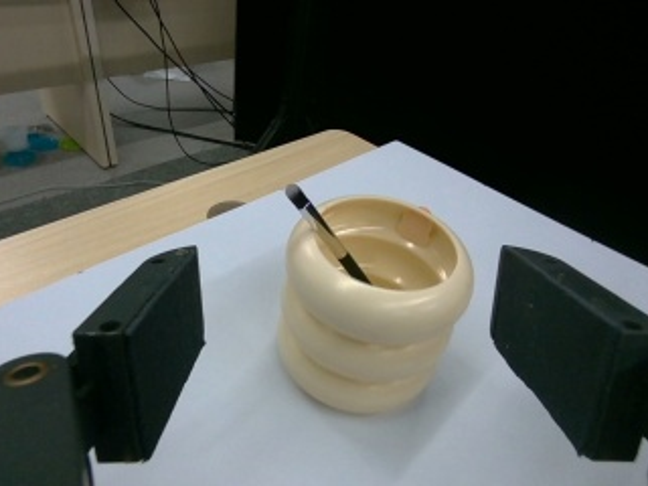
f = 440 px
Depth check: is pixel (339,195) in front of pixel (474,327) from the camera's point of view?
no
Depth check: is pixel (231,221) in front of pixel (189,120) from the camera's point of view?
yes
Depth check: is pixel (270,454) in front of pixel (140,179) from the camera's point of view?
yes
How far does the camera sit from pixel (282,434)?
approximately 0.246m
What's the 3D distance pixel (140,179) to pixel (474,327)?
approximately 1.534m
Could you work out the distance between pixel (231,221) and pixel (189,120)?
approximately 1.807m
